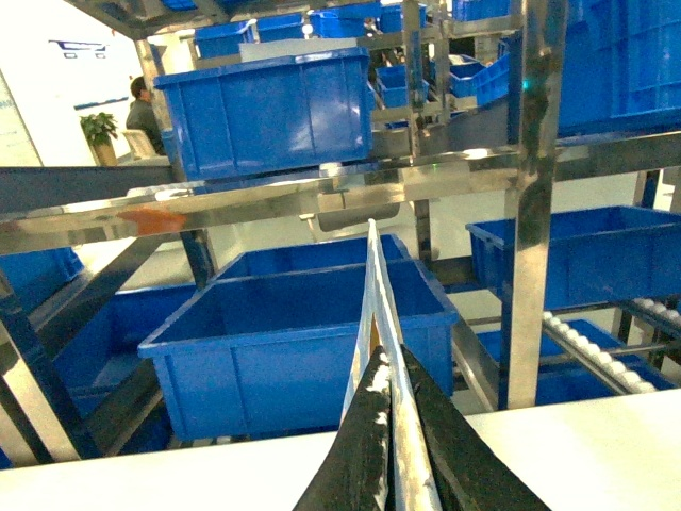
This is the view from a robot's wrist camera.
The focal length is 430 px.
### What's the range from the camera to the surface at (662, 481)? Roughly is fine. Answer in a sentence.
Looking through the camera, the surface at (662, 481) is about 465 mm away.

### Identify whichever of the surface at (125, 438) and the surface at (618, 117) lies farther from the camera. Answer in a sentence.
Of the surface at (125, 438) and the surface at (618, 117), the more remote from the camera is the surface at (125, 438).

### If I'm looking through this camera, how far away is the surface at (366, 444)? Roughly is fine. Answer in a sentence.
The camera depth at the surface at (366, 444) is 68 mm.

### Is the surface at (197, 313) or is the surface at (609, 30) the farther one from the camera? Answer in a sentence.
From the camera's viewpoint, the farther of the surface at (197, 313) and the surface at (609, 30) is the surface at (197, 313).

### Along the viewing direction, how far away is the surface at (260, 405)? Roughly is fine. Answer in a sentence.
Seen from the camera, the surface at (260, 405) lies at a depth of 647 mm.

